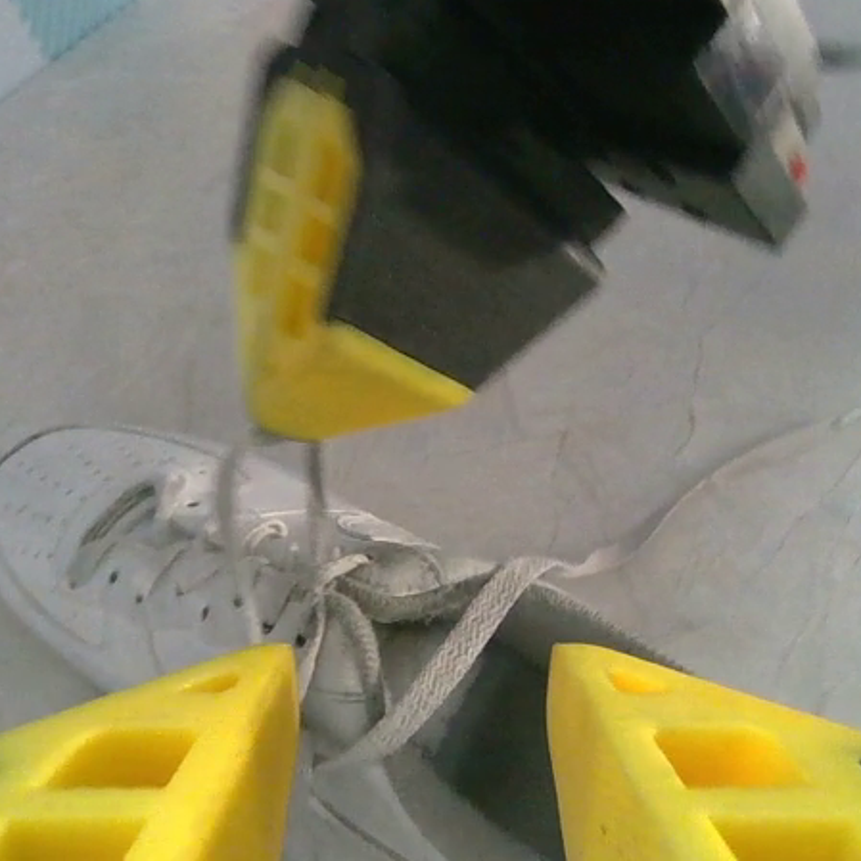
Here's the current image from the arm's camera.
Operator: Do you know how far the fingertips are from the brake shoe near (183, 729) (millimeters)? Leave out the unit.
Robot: brake shoe not visible
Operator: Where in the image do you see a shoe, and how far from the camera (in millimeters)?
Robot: (104, 535), 230 mm
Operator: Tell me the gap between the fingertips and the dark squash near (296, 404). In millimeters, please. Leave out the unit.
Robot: not found
